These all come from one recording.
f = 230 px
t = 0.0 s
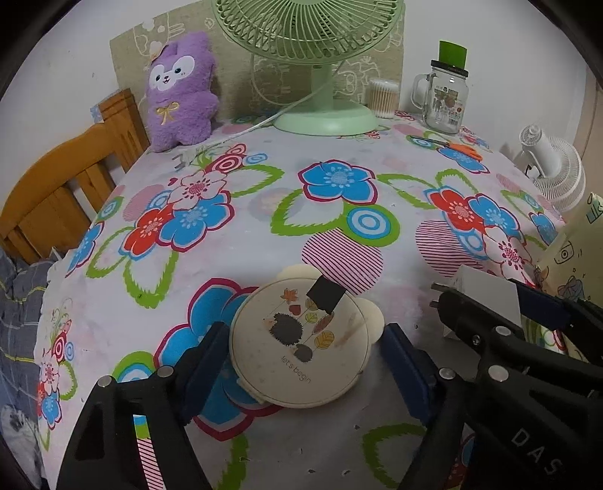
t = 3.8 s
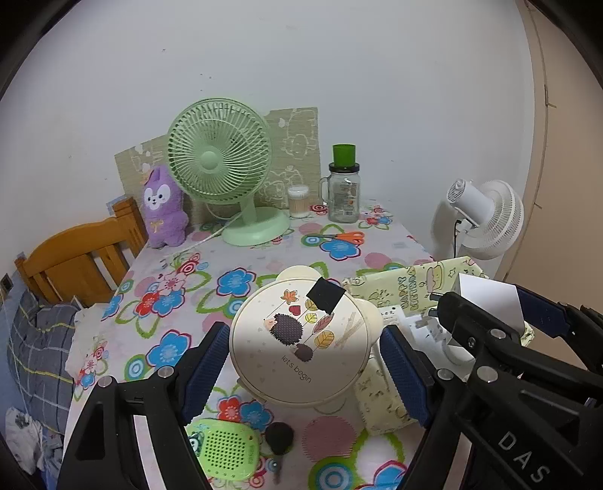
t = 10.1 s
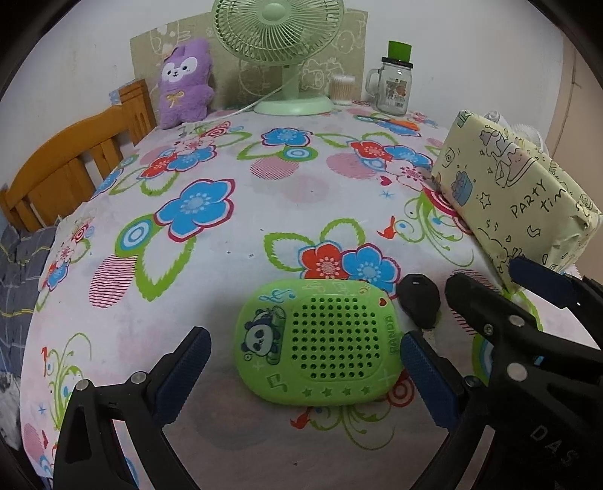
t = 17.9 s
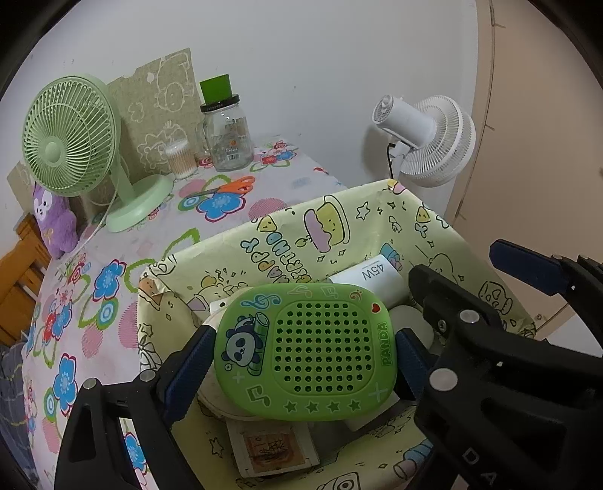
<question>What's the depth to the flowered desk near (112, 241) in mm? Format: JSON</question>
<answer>{"value_mm": 313}</answer>
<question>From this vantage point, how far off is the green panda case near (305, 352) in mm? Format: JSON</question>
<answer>{"value_mm": 103}</answer>
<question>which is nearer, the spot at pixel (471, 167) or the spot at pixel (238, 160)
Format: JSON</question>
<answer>{"value": "spot at pixel (238, 160)"}</answer>
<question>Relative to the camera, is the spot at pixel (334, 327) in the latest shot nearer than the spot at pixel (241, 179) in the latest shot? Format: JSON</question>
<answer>{"value": true}</answer>
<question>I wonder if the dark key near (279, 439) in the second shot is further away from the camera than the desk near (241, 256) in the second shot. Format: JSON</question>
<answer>{"value": false}</answer>
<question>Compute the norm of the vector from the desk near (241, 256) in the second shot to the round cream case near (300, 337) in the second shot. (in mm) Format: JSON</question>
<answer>{"value_mm": 385}</answer>
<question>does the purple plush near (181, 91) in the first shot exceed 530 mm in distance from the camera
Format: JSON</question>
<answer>{"value": false}</answer>
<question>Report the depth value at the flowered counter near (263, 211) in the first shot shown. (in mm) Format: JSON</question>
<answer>{"value_mm": 185}</answer>
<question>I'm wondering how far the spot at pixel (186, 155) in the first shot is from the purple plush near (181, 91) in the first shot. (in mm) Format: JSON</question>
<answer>{"value_mm": 114}</answer>
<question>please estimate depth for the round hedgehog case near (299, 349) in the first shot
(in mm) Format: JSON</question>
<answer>{"value_mm": 107}</answer>
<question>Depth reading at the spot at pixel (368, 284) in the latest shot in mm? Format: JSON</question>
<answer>{"value_mm": 178}</answer>
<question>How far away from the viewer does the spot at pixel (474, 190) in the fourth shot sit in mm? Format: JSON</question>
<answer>{"value_mm": 849}</answer>
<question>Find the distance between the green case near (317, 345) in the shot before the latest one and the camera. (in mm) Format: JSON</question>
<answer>{"value_mm": 112}</answer>
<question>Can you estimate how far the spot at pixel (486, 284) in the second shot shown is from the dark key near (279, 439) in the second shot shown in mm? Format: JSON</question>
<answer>{"value_mm": 237}</answer>
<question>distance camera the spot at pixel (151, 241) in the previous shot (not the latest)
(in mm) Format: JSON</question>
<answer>{"value_mm": 170}</answer>
